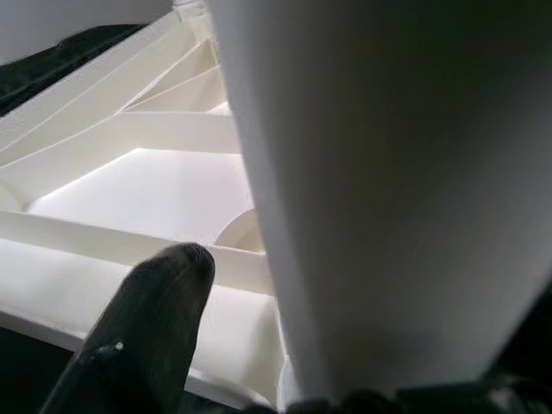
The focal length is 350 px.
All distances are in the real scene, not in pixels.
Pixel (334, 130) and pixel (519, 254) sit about 0.049 m from each other.
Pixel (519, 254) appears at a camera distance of 0.075 m.
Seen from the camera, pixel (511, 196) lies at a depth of 0.080 m.
